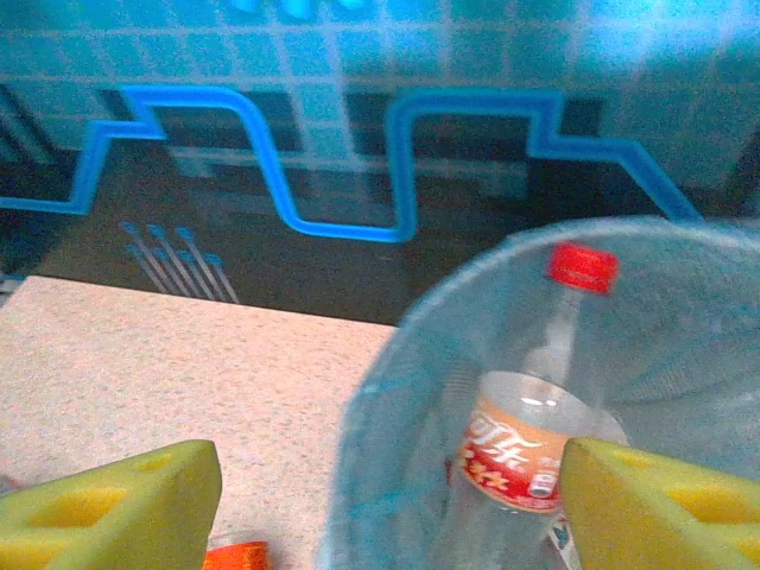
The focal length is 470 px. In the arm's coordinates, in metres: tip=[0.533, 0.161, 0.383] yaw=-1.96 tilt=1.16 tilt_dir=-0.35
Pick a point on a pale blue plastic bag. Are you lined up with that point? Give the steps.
Pale blue plastic bag: pixel (392, 358)
Going straight down, the gripper lands: below the image
Gap right in the image ≈ -0.005 m
Gap up in the image ≈ 0.073 m
Image right, in the arm's axes = (cos(yaw), sin(yaw)) = (cos(-1.96), sin(-1.96)) = (-0.379, -0.925)
Image up, in the arm's axes = (-sin(yaw), cos(yaw)) = (0.925, -0.379)
Move = gap right × image right + gap up × image up = -0.005 × (-0.379, -0.925) + 0.073 × (0.925, -0.379) = (0.069, -0.023) m
Target = tip + move = (0.533, 0.161) + (0.069, -0.023) = (0.602, 0.138) m
Distance to move = √(0.069² + (-0.023)²) = 0.073 m
Lined up (within 0.02 m)? 0.073 ≥ 0.02, so no
